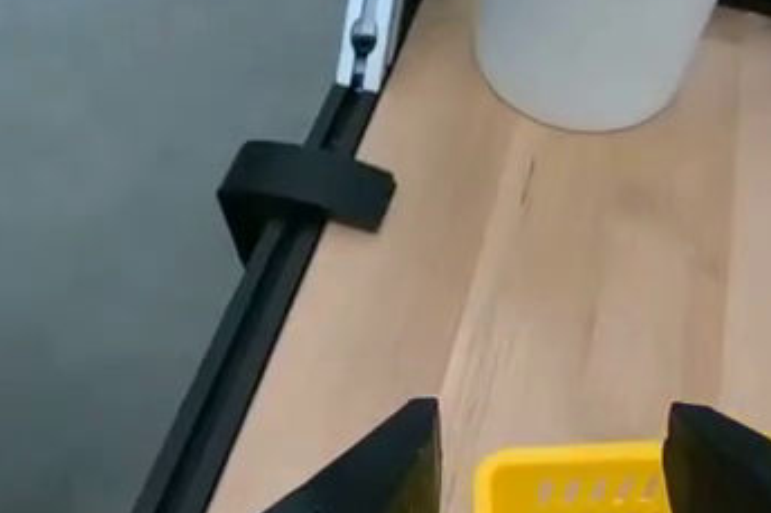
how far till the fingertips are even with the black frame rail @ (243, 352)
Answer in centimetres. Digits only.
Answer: 12.1
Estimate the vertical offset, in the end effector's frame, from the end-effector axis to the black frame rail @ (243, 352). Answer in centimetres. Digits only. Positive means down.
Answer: 4.4
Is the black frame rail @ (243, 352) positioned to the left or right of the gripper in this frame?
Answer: left
